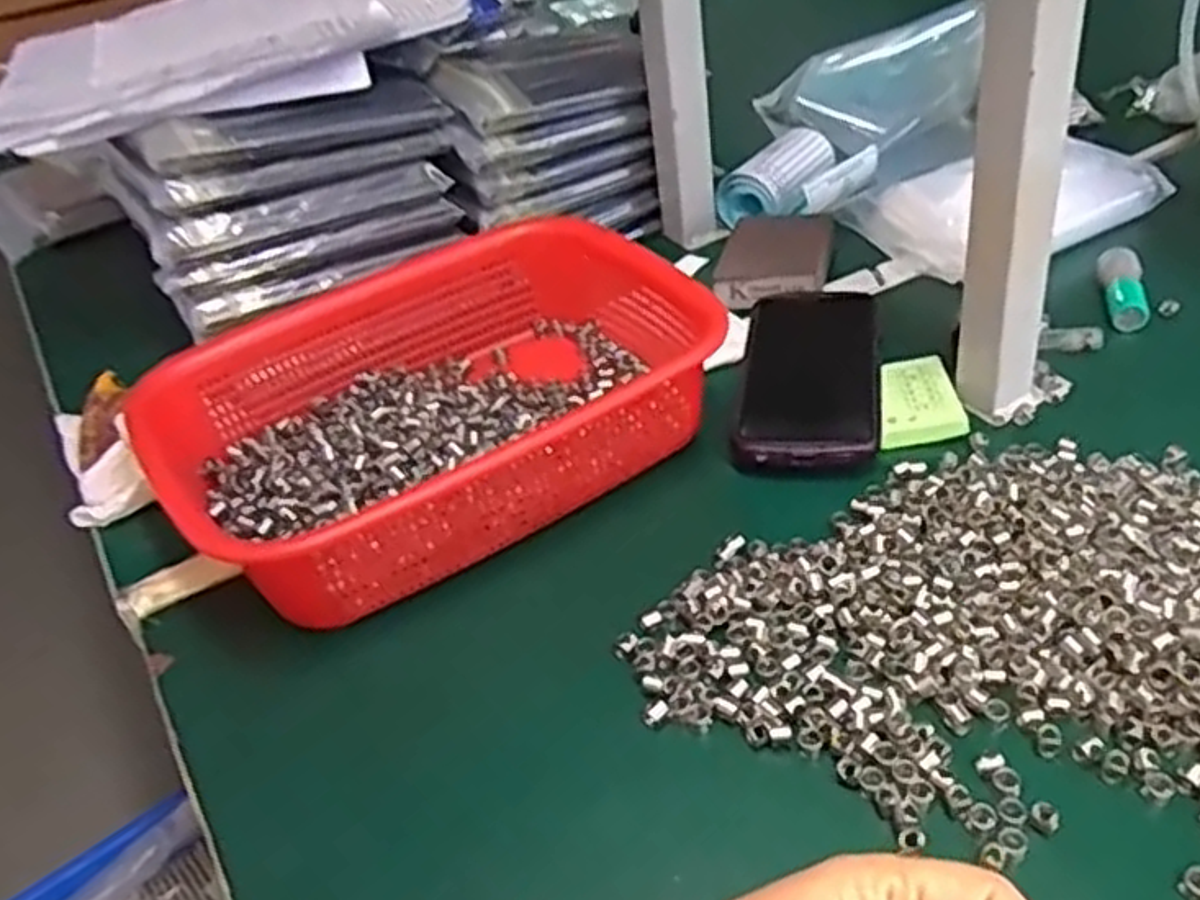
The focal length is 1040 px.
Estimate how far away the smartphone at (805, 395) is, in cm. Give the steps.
Edge pixels: (805, 294), (805, 475)
Real span across the line of sight ~ 10.5 cm
Apparent span = 475 - 294 = 181 px
Distance = focal length * real span / apparent span = 1040 * 10.5 / 181 = 60.3 cm
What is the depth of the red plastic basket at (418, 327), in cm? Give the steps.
Edge pixels: (175, 531), (702, 285)
Real span across the line of sight ~ 31.9 cm
Apparent span = sqrt((702 - 175)**2 + (531 - 285)**2) = 582 px
Distance = focal length * real span / apparent span = 1040 * 31.9 / 582 = 57.0 cm
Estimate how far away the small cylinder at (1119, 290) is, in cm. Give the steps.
Edge pixels: (1113, 247), (1137, 333)
Real span across the line of sight ~ 5.5 cm
Apparent span = sqrt((1137 - 1113)**2 + (333 - 247)**2) = 89 px
Distance = focal length * real span / apparent span = 1040 * 5.5 / 89 = 64.3 cm
